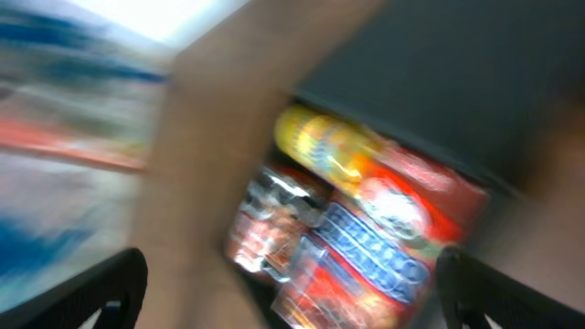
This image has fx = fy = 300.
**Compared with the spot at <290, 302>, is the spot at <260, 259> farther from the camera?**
Yes

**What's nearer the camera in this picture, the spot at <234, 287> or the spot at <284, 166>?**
spot at <284, 166>

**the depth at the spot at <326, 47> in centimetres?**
36.2

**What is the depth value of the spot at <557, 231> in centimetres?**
17.7

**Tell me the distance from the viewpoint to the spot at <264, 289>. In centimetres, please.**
26.7

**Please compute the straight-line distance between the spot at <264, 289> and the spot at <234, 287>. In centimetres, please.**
16.1

